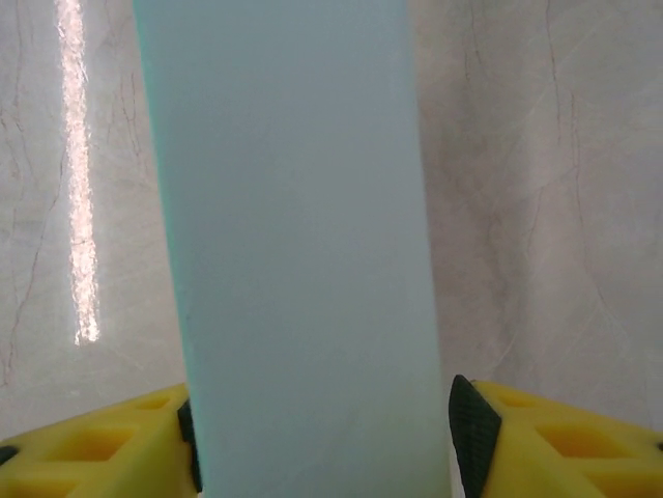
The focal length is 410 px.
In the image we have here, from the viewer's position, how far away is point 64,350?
16.3 centimetres

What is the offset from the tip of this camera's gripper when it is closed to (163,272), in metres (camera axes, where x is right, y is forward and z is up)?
(-0.067, 0.070, 0.026)

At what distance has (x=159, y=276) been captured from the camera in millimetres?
163

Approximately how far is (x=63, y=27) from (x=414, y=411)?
181 millimetres

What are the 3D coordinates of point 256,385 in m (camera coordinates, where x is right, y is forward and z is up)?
(-0.012, 0.068, -0.023)

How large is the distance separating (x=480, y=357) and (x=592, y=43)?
13.8 cm

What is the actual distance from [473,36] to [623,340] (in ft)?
0.473

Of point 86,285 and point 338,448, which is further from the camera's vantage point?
point 86,285

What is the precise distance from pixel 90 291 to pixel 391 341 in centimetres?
13.9

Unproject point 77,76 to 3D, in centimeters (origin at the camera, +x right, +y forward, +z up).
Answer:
(-9.6, 15.5, 6.7)

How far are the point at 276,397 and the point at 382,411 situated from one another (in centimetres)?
1.9

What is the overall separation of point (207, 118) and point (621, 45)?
184 mm

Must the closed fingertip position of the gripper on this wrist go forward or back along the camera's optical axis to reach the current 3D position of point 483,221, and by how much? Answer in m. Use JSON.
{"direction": "forward", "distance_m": 0.076}

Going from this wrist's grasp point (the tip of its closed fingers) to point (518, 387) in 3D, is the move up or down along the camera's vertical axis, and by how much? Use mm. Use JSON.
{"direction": "down", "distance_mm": 24}

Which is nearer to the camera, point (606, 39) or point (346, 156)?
point (346, 156)

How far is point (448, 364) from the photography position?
17.2 cm

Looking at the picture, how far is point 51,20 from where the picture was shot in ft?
0.502

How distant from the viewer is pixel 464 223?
168 mm

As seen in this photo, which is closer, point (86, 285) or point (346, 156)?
point (346, 156)

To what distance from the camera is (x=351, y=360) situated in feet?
0.230

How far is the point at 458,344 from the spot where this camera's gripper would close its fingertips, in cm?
9.6

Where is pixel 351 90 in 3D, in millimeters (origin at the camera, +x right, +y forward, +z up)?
(4, 67, 26)

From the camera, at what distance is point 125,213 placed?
16.0cm

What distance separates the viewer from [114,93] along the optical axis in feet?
0.513

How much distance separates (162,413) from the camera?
7.4cm
